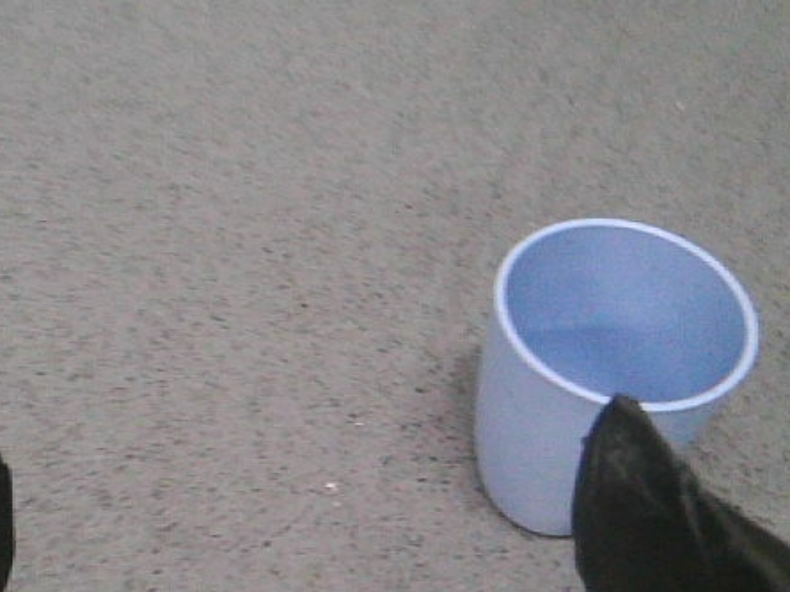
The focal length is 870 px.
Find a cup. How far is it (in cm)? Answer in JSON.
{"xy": [609, 306], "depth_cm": 31.7}
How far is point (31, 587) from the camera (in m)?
0.316
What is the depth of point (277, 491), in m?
0.342
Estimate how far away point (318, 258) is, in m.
0.429
